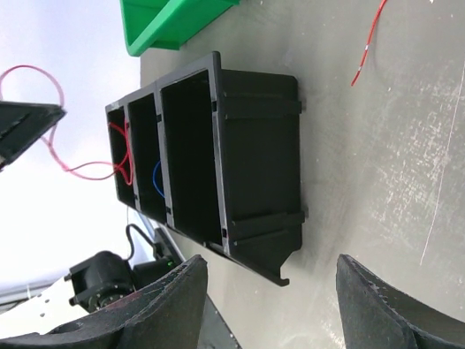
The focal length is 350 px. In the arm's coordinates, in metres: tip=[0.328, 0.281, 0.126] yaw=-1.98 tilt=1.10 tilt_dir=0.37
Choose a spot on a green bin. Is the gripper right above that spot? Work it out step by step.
Green bin: pixel (163, 24)
Spot straight below the gripper: (415, 229)
Error right in the image ≈ -0.245 m
Error up in the image ≈ 0.168 m
Image right, in the arm's axes = (cos(yaw), sin(yaw)) = (cos(-1.98), sin(-1.98)) = (-0.398, -0.917)
Image up, in the arm's axes = (-sin(yaw), cos(yaw)) = (0.917, -0.398)
Move = error right × image right + error up × image up = -0.245 × (-0.398, -0.917) + 0.168 × (0.917, -0.398) = (0.252, 0.158) m
Target = tip + move = (0.328, 0.281) + (0.252, 0.158) = (0.580, 0.439) m
Length of the move = √(0.252² + 0.158²) = 0.297 m
Lined up (within 0.02 m)? 0.297 ≥ 0.02, so no
